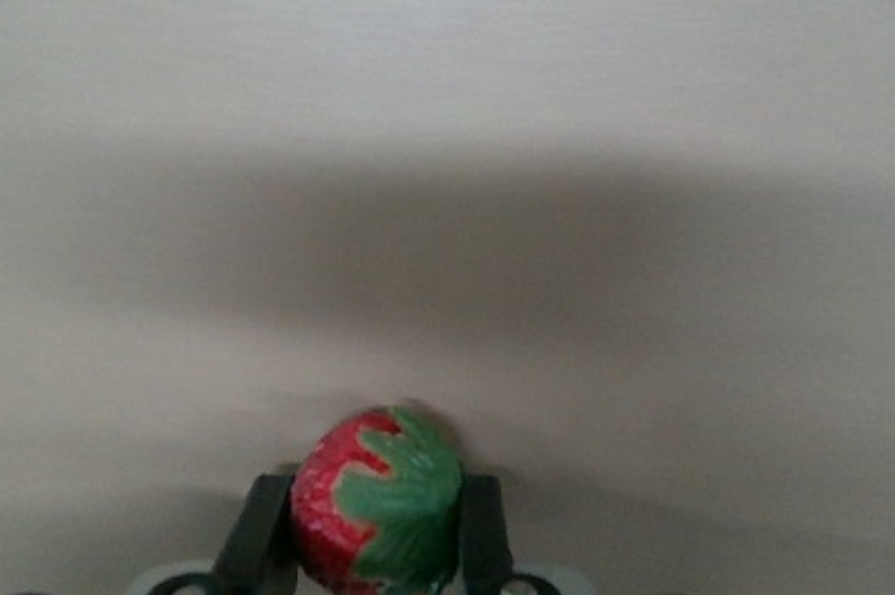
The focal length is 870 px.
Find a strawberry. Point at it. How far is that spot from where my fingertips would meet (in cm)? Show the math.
Where the fingertips would meet: at (373, 527), depth ≈ 16.4 cm
Strawberry: at (379, 486), depth ≈ 13.8 cm
Ahead = object depth − fingertip depth = 13.8 − 16.4 = -2.6 cm
Right of the fingertips ≈ 0.3 cm
Down from the fingertips ≈ -1.6 cm
Distance = √(ahead² + right² + down²) = √((-2.6)² + 0.3² + (-1.6)²) = 3.1 cm
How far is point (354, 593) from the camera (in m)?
0.139
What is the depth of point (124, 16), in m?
0.151
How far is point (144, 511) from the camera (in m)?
0.163
